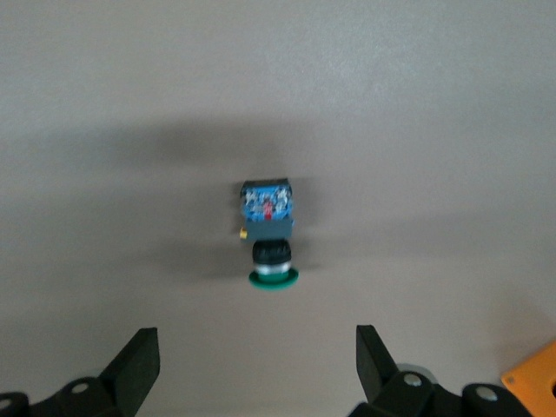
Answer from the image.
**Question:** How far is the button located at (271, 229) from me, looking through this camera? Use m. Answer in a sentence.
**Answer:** From the lens, the button located at (271, 229) is about 0.238 metres away.

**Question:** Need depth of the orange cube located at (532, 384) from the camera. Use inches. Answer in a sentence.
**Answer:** The camera sees the orange cube located at (532, 384) at a depth of 11.4 inches.

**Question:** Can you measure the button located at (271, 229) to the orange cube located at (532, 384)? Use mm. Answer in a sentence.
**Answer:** Measured point to point, the button located at (271, 229) and the orange cube located at (532, 384) are 268 millimetres apart.

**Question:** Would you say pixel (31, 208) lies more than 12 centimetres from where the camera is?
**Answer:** yes

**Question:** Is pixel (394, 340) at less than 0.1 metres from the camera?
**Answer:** no

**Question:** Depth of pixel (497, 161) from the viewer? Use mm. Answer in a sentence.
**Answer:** The estimated depth of pixel (497, 161) from the camera is 251 millimetres.

